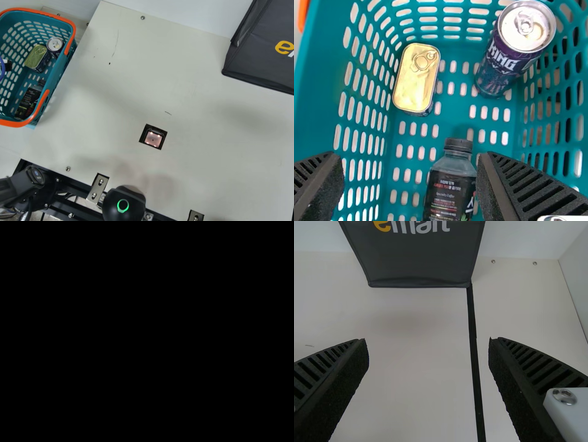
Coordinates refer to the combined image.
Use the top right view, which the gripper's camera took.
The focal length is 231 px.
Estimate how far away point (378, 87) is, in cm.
31.5
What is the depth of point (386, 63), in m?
0.330
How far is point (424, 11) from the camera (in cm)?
31.1
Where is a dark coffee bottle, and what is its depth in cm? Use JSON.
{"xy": [449, 205], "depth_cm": 28.9}
